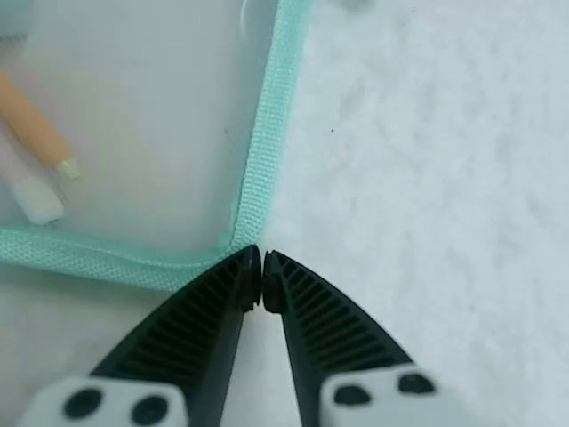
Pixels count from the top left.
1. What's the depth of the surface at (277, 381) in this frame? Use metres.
0.149 m
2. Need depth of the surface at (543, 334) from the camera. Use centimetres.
16.3 cm
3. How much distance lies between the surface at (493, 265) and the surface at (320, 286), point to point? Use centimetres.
8.9 cm
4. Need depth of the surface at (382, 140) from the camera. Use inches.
6.7 in
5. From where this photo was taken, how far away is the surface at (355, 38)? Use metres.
0.174 m
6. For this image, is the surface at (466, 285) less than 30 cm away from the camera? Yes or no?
Yes
